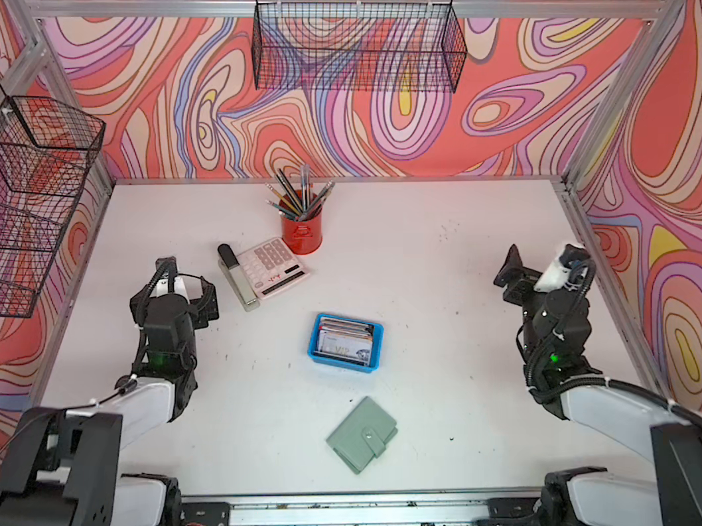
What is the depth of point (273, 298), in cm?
98.5
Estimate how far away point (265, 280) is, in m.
1.016
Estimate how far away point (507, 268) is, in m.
0.791
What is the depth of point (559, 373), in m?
0.674
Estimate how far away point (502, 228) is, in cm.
115.0
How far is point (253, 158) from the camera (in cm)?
123.6
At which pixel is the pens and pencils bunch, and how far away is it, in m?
(306, 204), 1.065 m
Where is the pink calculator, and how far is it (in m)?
(270, 268), 1.040 m
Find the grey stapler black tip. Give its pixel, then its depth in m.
(223, 250), 1.037 m
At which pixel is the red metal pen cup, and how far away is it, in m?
(302, 237), 1.052 m
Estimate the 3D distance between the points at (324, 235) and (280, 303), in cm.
20.4
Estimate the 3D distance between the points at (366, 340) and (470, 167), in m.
0.600
